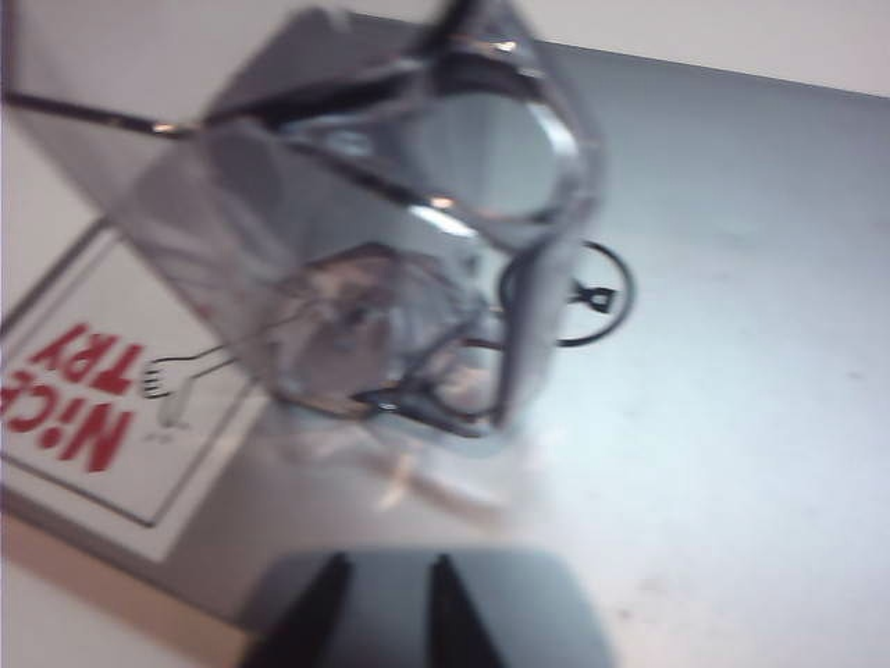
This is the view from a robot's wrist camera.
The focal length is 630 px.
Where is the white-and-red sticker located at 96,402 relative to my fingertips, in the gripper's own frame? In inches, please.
left: 4 inches, down: 1 inch, forward: 3 inches
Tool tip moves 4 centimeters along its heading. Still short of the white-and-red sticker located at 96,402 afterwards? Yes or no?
yes
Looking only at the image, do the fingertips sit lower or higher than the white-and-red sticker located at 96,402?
lower
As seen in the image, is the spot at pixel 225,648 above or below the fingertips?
below
